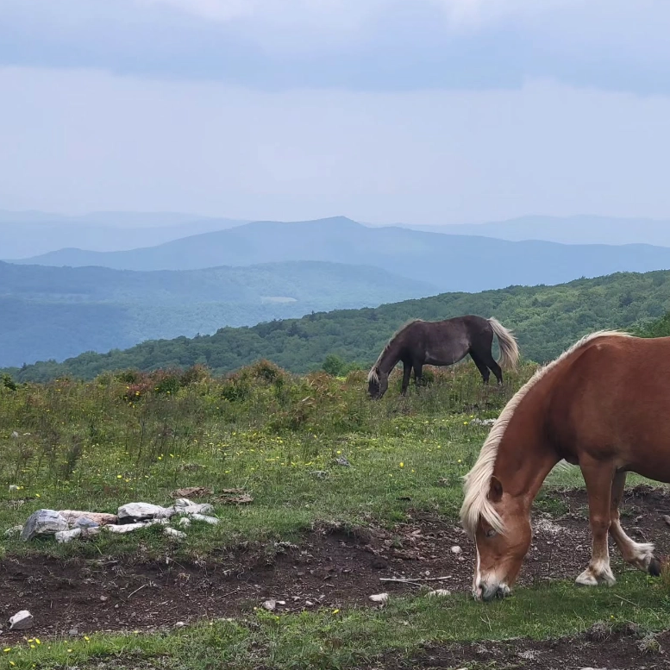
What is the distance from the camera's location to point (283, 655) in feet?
18.3

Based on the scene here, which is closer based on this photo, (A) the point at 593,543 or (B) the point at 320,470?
(A) the point at 593,543

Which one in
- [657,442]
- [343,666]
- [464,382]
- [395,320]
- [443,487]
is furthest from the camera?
[395,320]

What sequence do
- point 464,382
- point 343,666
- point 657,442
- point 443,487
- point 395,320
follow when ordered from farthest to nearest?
point 395,320 → point 464,382 → point 443,487 → point 657,442 → point 343,666

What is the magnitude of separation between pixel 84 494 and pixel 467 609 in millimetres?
5357

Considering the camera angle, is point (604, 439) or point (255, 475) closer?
point (604, 439)

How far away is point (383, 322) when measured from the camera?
57.8 m

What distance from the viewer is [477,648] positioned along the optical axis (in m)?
5.59

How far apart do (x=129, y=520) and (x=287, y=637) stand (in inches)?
133

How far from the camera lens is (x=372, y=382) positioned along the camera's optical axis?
63.7ft

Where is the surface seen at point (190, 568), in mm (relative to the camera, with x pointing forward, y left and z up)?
(8010, 1317, -2137)

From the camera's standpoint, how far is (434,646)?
5.66 m

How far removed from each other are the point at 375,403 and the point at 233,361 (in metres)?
30.9

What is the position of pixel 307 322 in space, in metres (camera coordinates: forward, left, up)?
(58.22, 1.84, 0.86)

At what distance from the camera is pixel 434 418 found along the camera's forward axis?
15.3 metres

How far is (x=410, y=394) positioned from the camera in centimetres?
1837

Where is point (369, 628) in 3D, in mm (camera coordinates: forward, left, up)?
(6092, -240, -2039)

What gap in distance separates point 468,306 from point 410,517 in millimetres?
48982

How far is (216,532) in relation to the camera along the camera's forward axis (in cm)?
850

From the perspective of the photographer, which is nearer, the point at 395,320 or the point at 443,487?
the point at 443,487

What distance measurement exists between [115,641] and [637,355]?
4.54 meters

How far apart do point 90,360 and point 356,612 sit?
158 ft

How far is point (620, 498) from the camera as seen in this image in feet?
24.8
